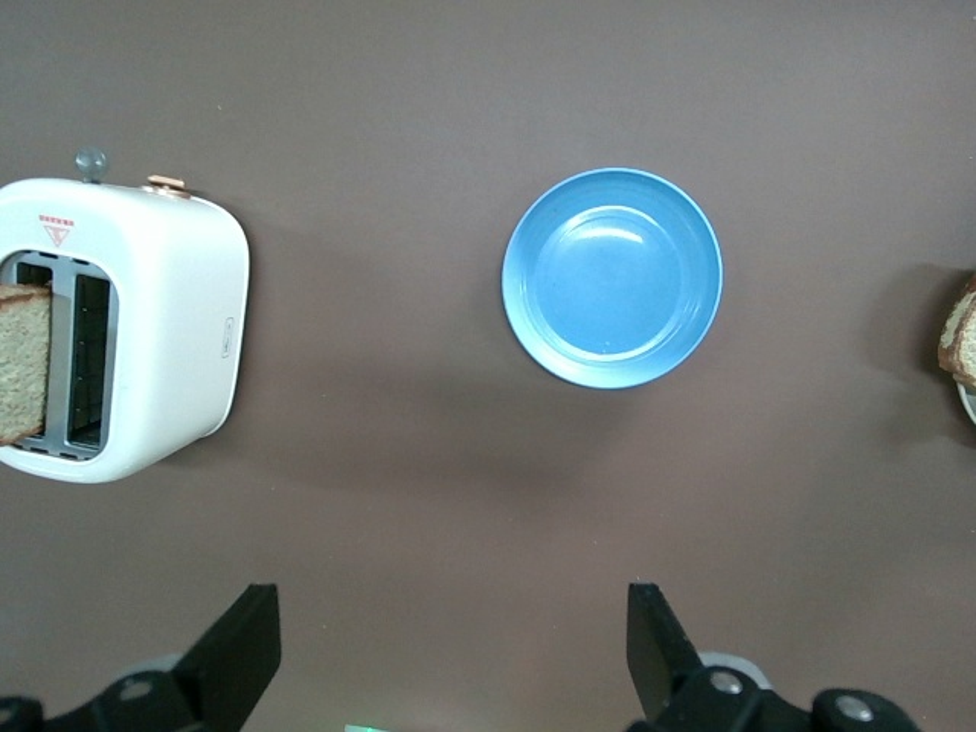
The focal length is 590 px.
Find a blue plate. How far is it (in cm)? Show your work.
Position in the image: (612, 273)
Endpoints: (533, 356), (690, 200)
Apparent size = √((690 - 533)² + (356 - 200)²) = 221 px
Actual size ≈ 19.7 cm
Distance from the camera = focal length × actual size / apparent size = 590 × 19.7 / 221 = 52.6 cm
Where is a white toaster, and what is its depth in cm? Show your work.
Position in the image: (144, 266)
Endpoints: (124, 188), (124, 476)
Apparent size = 476 - 188 = 288 px
Actual size ≈ 21.4 cm
Distance from the camera = focal length × actual size / apparent size = 590 × 21.4 / 288 = 43.8 cm
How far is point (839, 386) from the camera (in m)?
0.574
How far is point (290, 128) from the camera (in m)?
0.544
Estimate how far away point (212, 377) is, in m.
0.528
